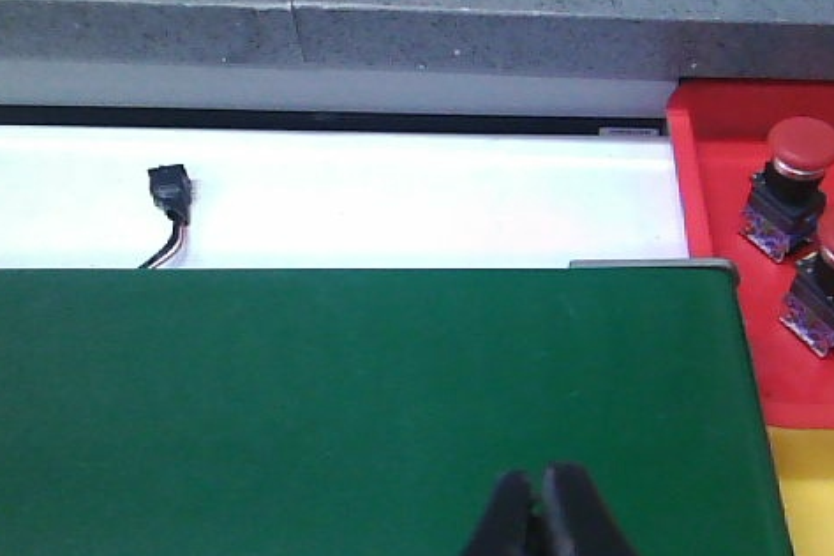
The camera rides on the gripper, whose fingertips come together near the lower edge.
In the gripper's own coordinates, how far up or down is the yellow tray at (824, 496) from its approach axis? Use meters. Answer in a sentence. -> The up/down offset of the yellow tray at (824, 496) from the tool axis, in the gripper frame, is 0.156 meters down.
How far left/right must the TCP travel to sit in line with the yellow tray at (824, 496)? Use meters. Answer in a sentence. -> The off-center distance of the yellow tray at (824, 496) from the gripper centerline is 0.128 meters to the right.
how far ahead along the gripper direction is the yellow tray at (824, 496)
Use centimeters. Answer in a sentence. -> The approach depth from the fingertips to the yellow tray at (824, 496) is about 24.8 centimeters.
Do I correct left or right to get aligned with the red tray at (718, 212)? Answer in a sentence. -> To bring the tool in line with the red tray at (718, 212), nudge it right.
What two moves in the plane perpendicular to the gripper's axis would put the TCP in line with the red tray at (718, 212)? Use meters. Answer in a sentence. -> To center the red tray at (718, 212) on the tool axis, the gripper moves 0.102 meters to the right and 0.062 meters down.
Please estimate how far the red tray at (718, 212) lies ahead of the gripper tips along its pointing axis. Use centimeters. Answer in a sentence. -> Along the tool axis, the red tray at (718, 212) sits beyond the tool tip by 40.5 centimeters.
